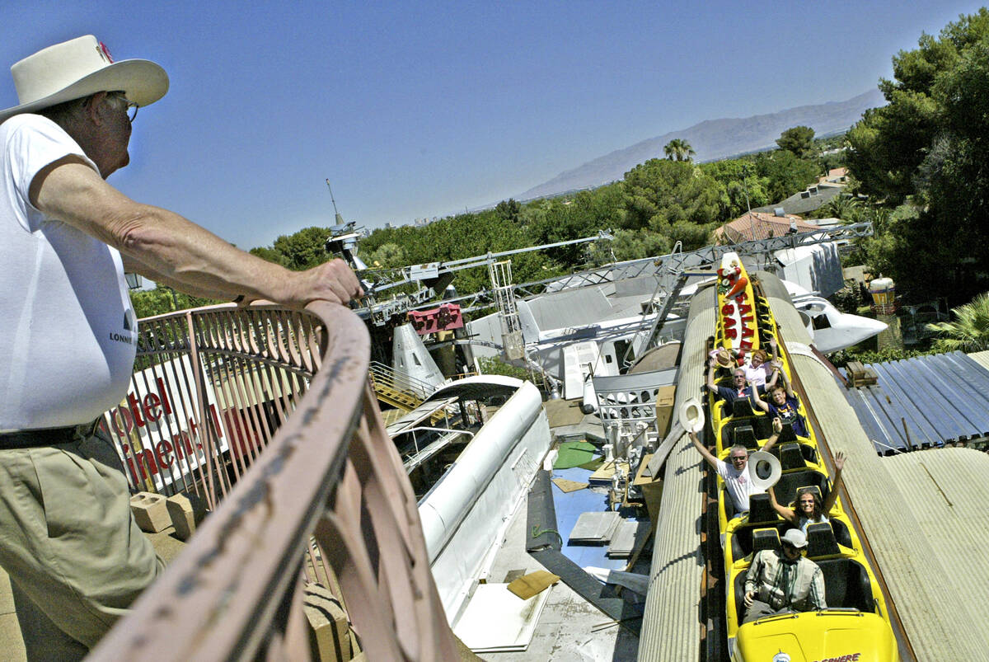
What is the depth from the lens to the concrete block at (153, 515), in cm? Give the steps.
Edges: (132, 511), (168, 512)
Actual size parallel to the image plane: about 24.2 cm
Apparent size = sqrt((168 - 132)^2 + (512 - 511)^2) = 36 px
Focal length: about 710 px
Distance = focal length * actual size / apparent size = 710 * 24.2 / 36 = 477.3 cm
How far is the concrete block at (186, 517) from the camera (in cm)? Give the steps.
Edges: (186, 493), (186, 541)
Actual size parallel to the image plane: about 31.1 cm
Apparent size = 541 - 493 = 48 px
Distance = focal length * actual size / apparent size = 710 * 31.1 / 48 = 460.0 cm
